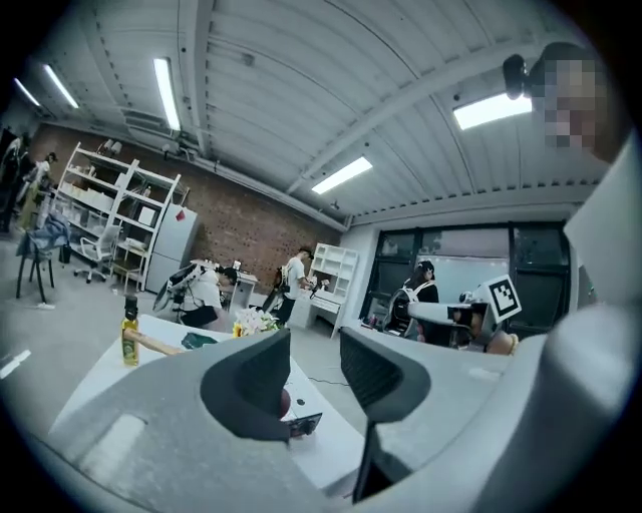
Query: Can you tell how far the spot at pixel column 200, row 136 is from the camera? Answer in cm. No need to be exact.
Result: 181 cm
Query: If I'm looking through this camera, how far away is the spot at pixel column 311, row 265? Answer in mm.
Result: 3909 mm
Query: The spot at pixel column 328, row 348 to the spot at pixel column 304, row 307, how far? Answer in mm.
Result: 960 mm
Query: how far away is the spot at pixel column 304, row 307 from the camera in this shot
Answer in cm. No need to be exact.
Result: 303 cm
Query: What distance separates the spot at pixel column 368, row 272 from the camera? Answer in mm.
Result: 3423 mm
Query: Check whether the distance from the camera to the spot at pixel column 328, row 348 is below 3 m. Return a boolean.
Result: true
